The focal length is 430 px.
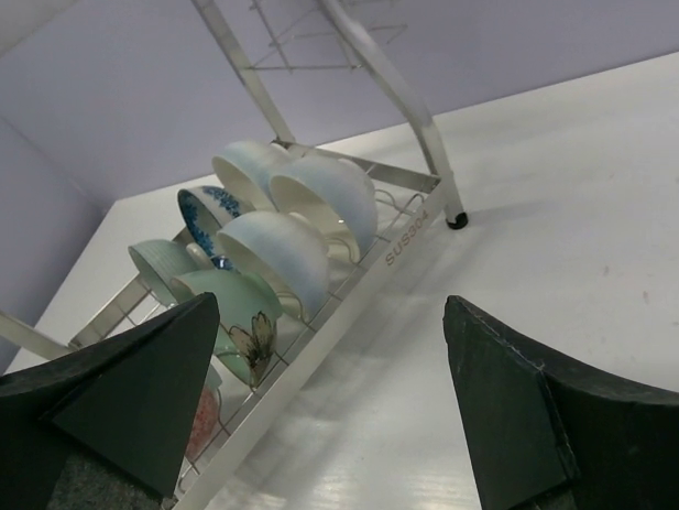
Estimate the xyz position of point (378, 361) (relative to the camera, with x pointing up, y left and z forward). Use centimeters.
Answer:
(-10.1, -3.7, 41.2)

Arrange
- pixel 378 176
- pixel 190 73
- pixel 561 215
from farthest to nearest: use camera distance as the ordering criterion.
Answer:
1. pixel 190 73
2. pixel 378 176
3. pixel 561 215

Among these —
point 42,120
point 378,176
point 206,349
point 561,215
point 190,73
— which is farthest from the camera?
point 42,120

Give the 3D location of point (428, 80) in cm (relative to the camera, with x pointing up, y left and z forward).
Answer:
(23.6, -12.1, 58.4)

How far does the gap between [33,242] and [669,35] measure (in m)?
1.01

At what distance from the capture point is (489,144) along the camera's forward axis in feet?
1.76

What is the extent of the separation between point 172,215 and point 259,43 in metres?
0.33

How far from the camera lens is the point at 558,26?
50.6cm

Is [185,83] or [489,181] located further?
[185,83]

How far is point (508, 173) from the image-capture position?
492 millimetres

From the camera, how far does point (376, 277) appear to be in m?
0.40

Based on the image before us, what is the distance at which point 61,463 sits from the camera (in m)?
0.07

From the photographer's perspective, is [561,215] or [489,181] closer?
[561,215]

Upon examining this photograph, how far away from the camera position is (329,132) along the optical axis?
0.67m

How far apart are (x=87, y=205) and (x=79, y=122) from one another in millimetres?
207

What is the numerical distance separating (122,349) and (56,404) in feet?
0.09

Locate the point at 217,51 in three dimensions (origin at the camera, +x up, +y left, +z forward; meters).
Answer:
(0.284, 0.171, 0.602)

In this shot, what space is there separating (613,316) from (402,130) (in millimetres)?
391

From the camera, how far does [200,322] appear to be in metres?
0.14

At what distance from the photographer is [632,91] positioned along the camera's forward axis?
492 mm

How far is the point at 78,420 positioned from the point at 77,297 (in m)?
0.75

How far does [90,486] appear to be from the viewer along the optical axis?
79 mm

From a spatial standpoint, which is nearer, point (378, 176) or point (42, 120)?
point (378, 176)
